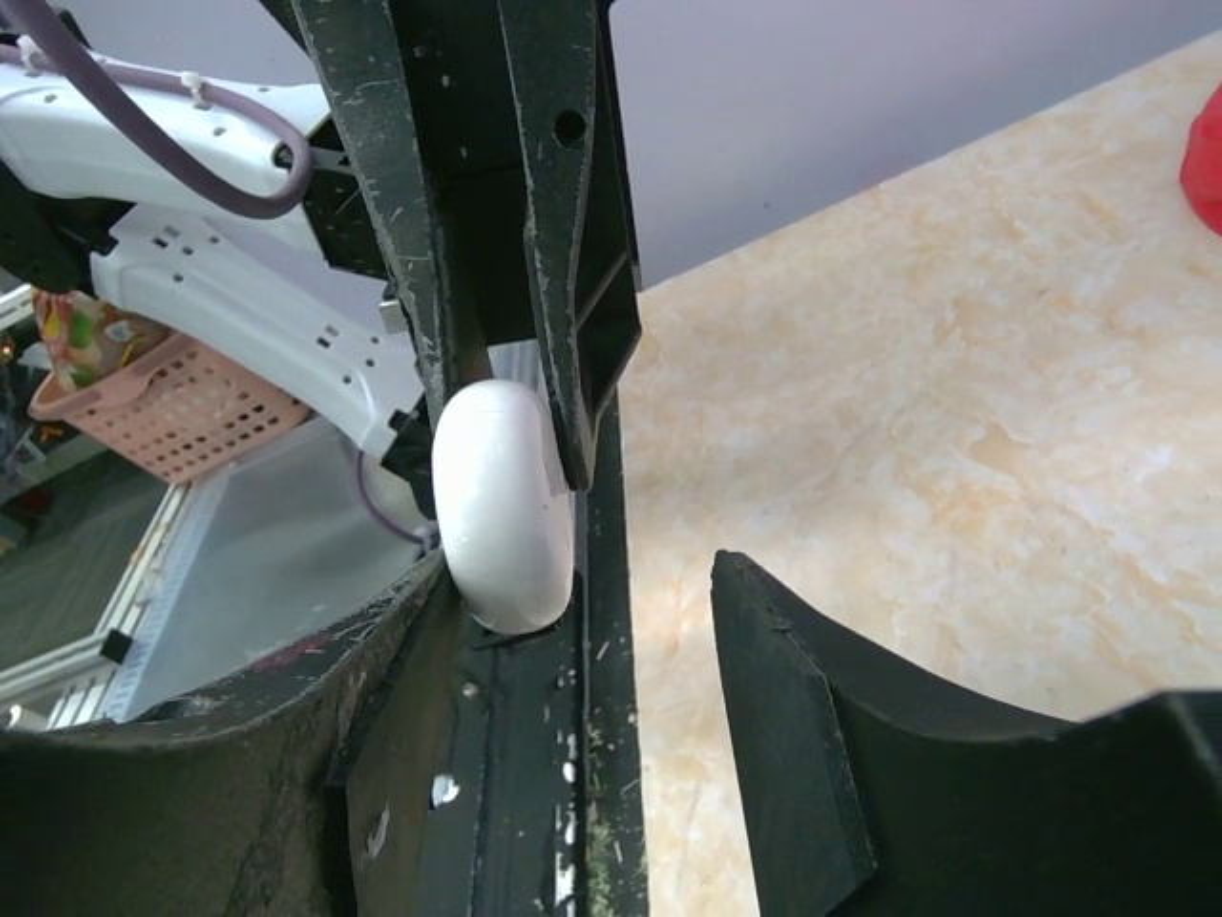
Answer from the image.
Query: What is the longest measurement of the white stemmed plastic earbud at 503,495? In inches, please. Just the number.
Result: 1.9
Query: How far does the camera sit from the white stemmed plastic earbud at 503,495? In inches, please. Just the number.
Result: 4.9
